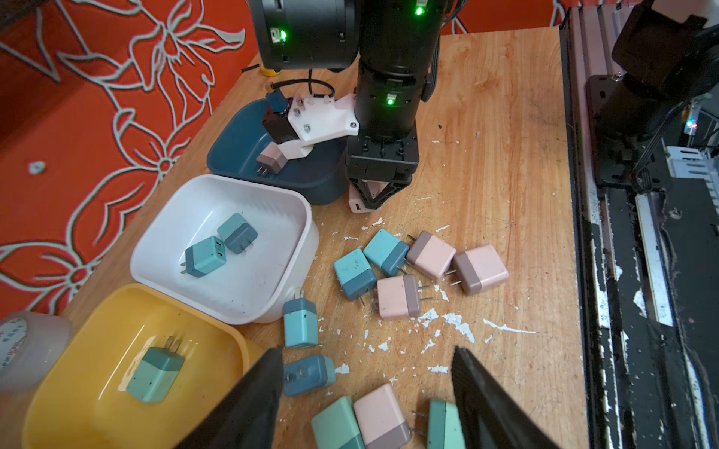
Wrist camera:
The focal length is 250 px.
- The gripper needs to line up with the white tray seen at (243, 293); what side-to-side move does that take (inches)?
= 6.6 left
- End effector frame, image vertical: up or down toward the teal plug seen at (161, 363)?
= down
- Would lining up on the yellow tray seen at (83, 412) mean heading right?
= no
- Which way to the teal plug seen at (161, 363) from the tool tip, left or right?
= left
- Estimate how much forward motion is left before the fingertips draw even with the teal plug seen at (161, 363). Measure in inches. Leave out the unit.
= 5.1
- Estimate the distance from the camera to the yellow tray seen at (83, 412). Measure in inches. Leave out the unit.
= 11.9
- To aim the TCP right at the yellow tray seen at (83, 412), is that up or down in the image?
= down
